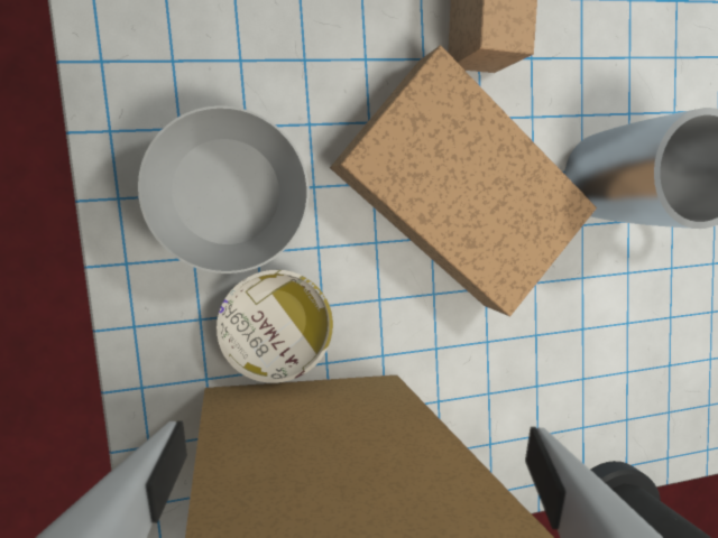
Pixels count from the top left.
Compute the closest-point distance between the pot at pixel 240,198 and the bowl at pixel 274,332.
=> about 1.2 cm
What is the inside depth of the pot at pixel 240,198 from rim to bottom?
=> about 4.8 cm
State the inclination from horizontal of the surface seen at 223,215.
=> about 0°
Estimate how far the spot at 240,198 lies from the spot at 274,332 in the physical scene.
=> about 10.5 cm
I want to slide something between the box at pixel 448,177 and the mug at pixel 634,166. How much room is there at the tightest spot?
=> about 0.6 cm
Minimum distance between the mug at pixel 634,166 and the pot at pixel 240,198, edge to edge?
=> about 22.5 cm
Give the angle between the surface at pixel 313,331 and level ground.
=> about 39°
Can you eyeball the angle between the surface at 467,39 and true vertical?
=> about 0°
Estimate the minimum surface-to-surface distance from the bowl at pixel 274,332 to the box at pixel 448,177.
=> about 7.6 cm
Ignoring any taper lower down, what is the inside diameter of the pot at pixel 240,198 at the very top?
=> about 10.5 cm
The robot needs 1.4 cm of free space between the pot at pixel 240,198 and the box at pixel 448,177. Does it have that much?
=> yep
